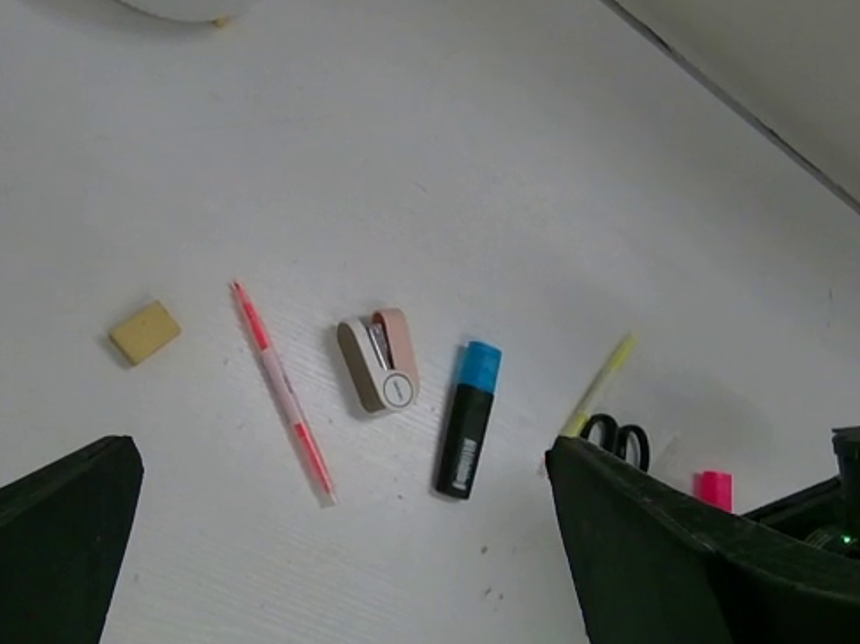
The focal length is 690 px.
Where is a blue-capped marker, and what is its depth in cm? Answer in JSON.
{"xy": [473, 393], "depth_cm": 45.6}
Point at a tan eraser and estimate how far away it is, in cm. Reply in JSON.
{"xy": [152, 326], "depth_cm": 38.0}
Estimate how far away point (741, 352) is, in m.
0.600
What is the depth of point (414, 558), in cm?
43.4
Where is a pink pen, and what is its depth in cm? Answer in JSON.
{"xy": [282, 387], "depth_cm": 41.2}
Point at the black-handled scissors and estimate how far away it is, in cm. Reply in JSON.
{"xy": [618, 437], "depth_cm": 51.6}
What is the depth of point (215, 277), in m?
0.411
